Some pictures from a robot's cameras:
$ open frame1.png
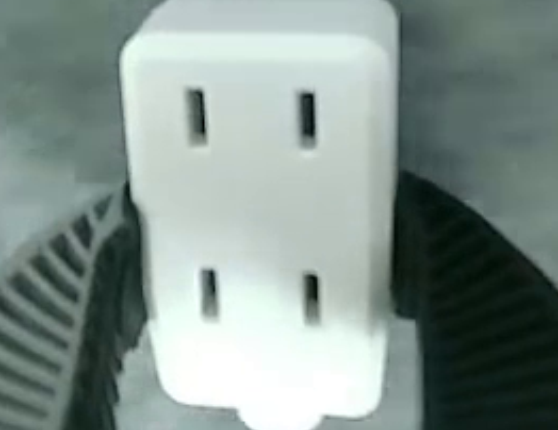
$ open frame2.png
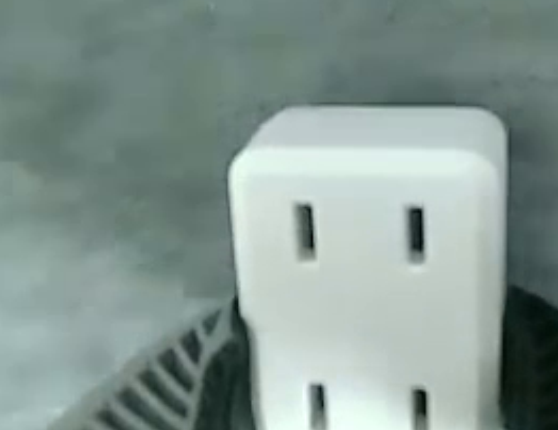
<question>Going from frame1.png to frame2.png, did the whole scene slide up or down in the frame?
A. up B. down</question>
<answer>B.</answer>
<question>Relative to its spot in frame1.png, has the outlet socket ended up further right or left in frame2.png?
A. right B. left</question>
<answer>A.</answer>
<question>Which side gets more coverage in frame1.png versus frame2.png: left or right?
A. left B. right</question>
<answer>B.</answer>
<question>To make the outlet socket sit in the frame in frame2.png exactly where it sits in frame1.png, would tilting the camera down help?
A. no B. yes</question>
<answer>B.</answer>
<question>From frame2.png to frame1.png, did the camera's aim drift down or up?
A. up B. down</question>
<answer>B.</answer>
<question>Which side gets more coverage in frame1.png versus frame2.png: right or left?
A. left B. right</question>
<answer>B.</answer>
